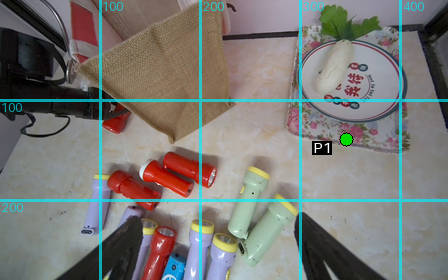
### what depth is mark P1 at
Approximately 12.9 inches

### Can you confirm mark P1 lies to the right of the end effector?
Yes

